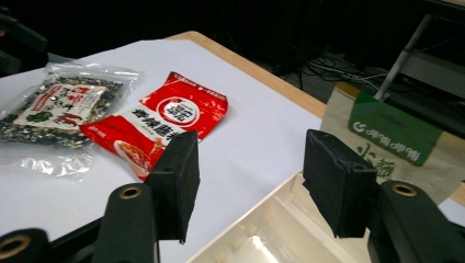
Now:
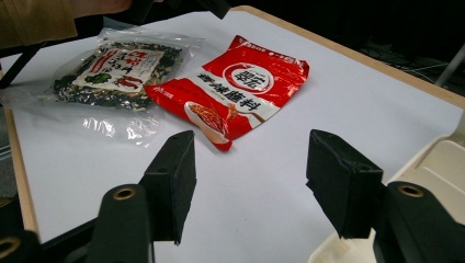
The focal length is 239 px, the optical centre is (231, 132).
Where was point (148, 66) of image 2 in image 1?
[89, 102]
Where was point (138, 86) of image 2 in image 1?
[77, 123]
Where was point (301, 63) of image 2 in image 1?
[223, 98]
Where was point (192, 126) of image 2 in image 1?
[123, 160]
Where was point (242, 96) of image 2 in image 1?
[170, 130]
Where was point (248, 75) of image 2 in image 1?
[179, 108]
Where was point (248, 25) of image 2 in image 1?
[189, 56]
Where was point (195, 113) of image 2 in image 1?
[123, 151]
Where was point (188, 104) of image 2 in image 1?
[116, 143]
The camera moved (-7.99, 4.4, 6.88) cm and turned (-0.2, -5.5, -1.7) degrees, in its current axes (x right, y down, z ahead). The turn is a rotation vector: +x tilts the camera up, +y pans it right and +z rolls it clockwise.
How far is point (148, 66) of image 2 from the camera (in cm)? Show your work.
Same point in image 1: (89, 102)
Lens distortion: small
With the camera's turn undone = (89, 102) rotated by (0.2, 5.5, 1.7) degrees = (119, 99)
Parallax in y = 99 - 66 = 33 px
Pixels from centre = 99 - 132 = -33 px
Depth = (focal length × move down - pixels from centre × move ahead) / parallax = (239 × 4.4 - (-33) × 6.88) / 33 = (1051.6 - (-227.04)) / 33 = 1278.64 / 33 = 38.7 cm
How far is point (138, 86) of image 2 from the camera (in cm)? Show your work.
Same point in image 1: (77, 123)
Lens distortion: small
With the camera's turn undone = (77, 123) rotated by (0.2, 5.5, 1.7) degrees = (108, 119)
Parallax in y = 119 - 86 = 33 px
Pixels from centre = 119 - 132 = -13 px
Depth = (focal length × move down - pixels from centre × move ahead) / parallax = (239 × 4.4 - (-13) × 6.88) / 33 = (1051.6 - (-89.44)) / 33 = 1141.04 / 33 = 34.6 cm
